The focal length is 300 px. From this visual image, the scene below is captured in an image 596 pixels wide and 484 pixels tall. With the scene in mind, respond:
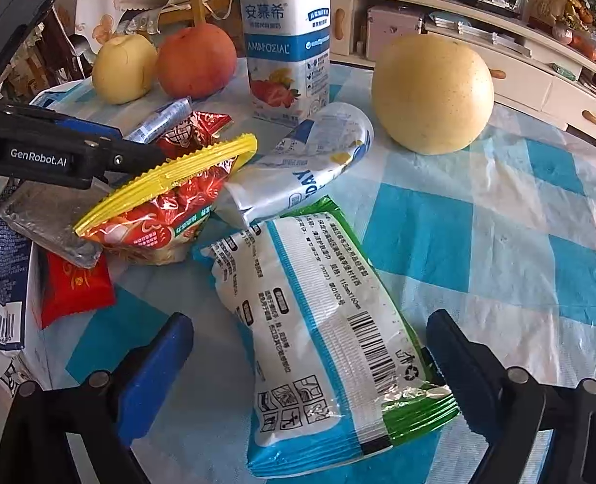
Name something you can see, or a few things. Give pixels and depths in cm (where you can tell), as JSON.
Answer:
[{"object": "red-and-yellow bag", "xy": [160, 212], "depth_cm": 10.2}, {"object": "checkered counter", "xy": [527, 222], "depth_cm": 13.9}, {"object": "small red packet", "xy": [72, 279], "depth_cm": 11.7}, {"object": "blue-and-white carton", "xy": [1, 294]}]

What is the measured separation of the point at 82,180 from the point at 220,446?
122 millimetres

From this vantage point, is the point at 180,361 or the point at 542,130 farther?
the point at 542,130

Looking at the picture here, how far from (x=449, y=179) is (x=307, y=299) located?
0.407ft

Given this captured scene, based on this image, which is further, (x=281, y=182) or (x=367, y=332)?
(x=281, y=182)

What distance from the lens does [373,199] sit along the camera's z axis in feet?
0.51

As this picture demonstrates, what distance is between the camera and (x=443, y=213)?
147 mm

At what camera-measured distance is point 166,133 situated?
0.540ft

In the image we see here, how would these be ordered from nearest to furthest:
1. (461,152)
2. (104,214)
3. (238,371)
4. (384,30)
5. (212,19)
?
(104,214)
(238,371)
(461,152)
(384,30)
(212,19)

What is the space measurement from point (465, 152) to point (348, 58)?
3.880 ft

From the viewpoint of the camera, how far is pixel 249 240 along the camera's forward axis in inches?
4.58

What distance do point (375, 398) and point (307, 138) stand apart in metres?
0.12

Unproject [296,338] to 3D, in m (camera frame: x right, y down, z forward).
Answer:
(-0.001, 0.030, 0.090)

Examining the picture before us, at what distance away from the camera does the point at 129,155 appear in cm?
13.7

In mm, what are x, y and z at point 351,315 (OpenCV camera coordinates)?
(17, 24, 93)

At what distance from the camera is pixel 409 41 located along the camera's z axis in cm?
13.7

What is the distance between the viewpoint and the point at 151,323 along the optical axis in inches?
4.83

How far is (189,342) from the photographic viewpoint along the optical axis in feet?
0.34
